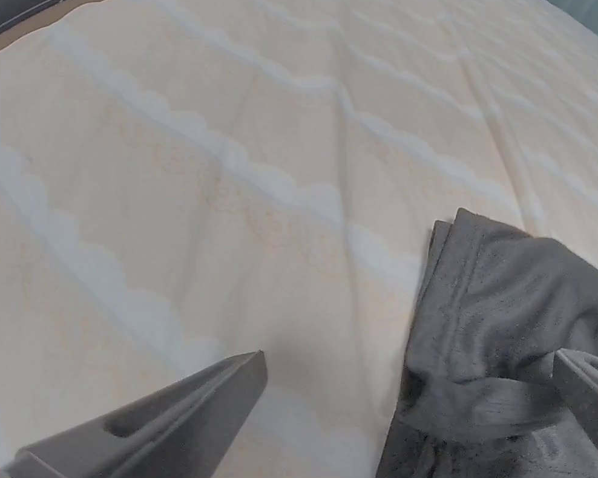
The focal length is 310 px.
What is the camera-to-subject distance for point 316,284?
123 mm

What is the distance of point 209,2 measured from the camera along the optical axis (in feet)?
0.731

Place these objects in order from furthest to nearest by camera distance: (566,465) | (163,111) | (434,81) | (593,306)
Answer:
(434,81), (163,111), (593,306), (566,465)

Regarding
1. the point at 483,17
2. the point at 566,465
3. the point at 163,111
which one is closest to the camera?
the point at 566,465

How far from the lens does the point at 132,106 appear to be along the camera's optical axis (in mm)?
163

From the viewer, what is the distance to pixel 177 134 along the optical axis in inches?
6.14

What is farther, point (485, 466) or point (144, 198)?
point (144, 198)

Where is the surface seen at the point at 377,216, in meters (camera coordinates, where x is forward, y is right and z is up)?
(0.143, 0.036, 0.010)

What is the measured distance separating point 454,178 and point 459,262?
65mm

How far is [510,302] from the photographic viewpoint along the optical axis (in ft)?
0.355

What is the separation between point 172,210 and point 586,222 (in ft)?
0.808

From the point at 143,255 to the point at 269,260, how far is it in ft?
0.161

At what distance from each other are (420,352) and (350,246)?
0.171 ft

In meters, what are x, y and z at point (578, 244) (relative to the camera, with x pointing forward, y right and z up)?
(0.144, 0.171, -0.008)

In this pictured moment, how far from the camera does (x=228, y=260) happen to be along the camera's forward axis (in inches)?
4.97

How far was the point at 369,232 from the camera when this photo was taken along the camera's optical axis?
0.139 metres

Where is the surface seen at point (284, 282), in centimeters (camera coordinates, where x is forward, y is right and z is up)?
(12.3, -0.6, -1.7)

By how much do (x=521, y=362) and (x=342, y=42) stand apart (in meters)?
0.245

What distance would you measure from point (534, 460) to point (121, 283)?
16.2 centimetres

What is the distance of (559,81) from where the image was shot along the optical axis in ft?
0.863

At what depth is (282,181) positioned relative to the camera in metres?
0.148

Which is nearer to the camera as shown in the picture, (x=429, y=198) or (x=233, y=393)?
(x=233, y=393)
